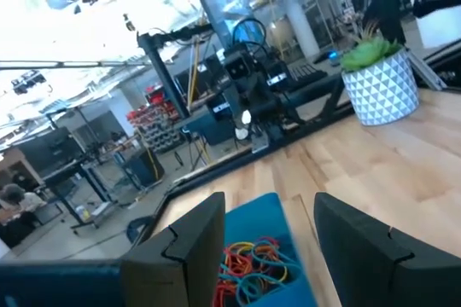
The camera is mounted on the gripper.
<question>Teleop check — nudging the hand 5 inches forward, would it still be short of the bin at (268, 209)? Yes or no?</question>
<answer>Yes.</answer>
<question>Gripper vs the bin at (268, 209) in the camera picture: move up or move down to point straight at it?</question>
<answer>down</answer>
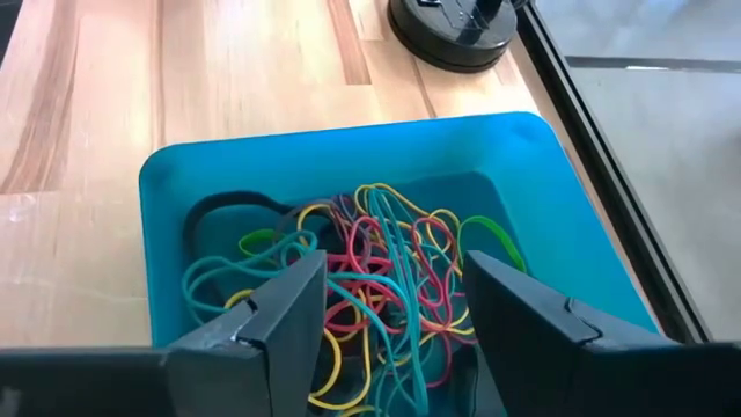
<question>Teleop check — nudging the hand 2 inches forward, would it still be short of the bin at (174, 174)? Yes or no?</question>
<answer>Yes.</answer>
